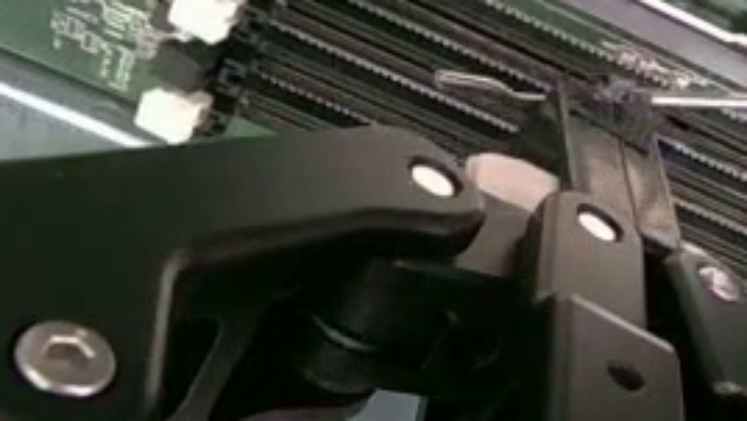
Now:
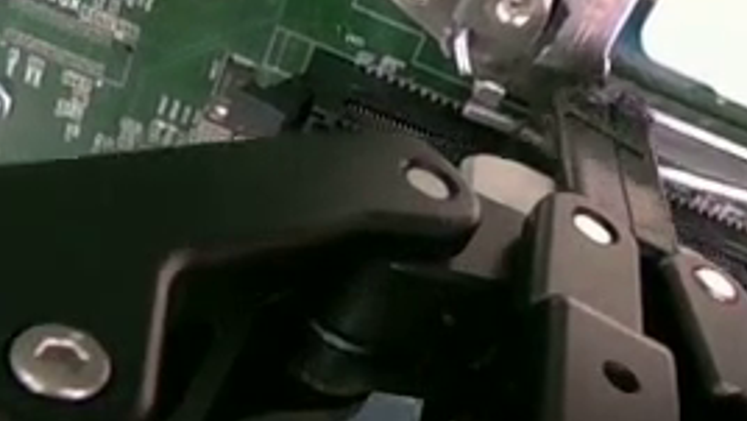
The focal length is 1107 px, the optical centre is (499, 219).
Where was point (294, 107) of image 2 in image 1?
out of view
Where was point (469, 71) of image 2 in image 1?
out of view
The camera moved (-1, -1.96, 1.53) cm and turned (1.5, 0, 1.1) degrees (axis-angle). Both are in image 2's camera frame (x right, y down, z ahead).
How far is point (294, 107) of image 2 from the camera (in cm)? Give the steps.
Match in image 1: out of view, so can't triangulate
Estimated depth ~ 14.4 cm
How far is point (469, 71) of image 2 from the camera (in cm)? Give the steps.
Match in image 1: out of view, so can't triangulate
Estimated depth ~ 15.2 cm
